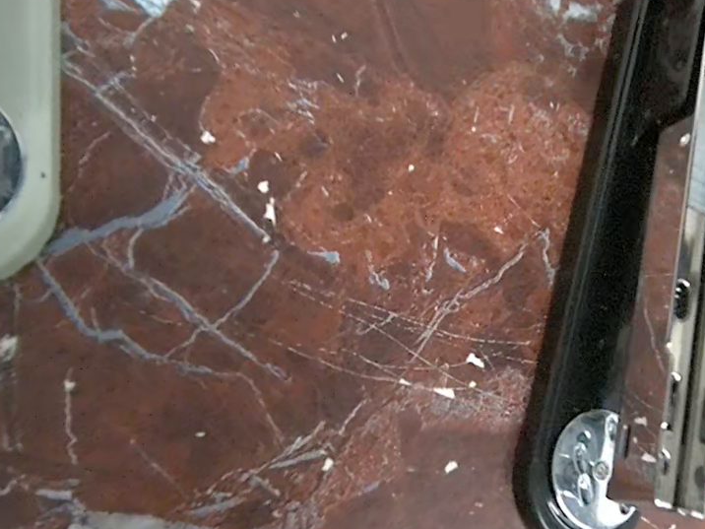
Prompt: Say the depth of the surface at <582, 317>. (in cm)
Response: 16.6 cm.

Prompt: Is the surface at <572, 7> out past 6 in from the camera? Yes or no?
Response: Yes.

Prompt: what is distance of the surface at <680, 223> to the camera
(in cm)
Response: 15.0 cm.

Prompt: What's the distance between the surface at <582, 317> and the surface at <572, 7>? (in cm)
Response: 8.8 cm.

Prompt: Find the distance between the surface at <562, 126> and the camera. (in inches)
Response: 7.4 in.

